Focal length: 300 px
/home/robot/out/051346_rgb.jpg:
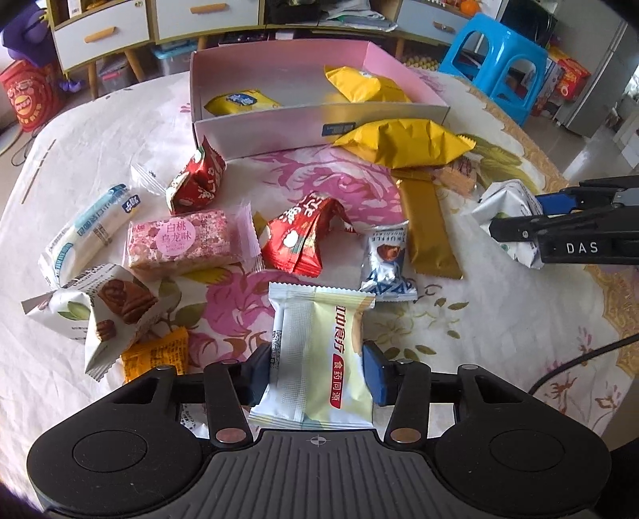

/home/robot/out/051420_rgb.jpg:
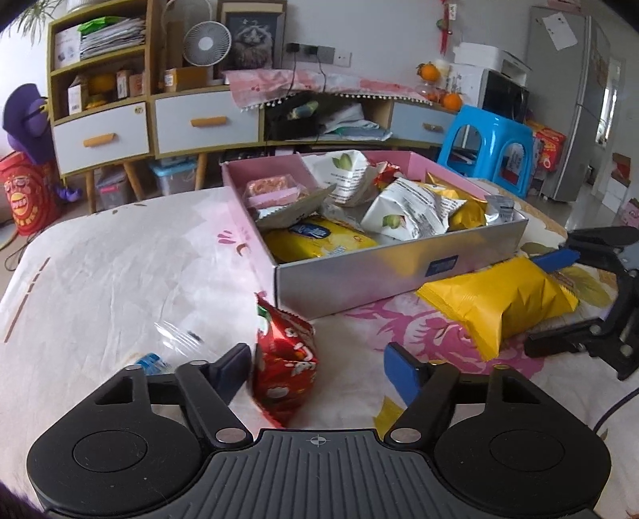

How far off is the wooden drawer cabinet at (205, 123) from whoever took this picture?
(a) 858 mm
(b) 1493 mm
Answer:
a
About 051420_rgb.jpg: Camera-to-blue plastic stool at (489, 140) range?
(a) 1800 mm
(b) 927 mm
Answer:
b
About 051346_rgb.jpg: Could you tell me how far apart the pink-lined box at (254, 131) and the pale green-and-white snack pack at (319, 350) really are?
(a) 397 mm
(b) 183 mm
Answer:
b
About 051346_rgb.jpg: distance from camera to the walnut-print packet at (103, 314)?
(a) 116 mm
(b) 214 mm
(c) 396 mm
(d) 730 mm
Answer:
a
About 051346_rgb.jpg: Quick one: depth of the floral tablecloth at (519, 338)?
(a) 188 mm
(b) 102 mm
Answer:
a
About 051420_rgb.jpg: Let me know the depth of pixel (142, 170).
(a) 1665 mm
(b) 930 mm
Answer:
b
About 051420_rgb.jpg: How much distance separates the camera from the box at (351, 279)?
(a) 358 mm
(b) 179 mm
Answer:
b
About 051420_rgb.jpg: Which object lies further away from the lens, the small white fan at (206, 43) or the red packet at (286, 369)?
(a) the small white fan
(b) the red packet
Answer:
a
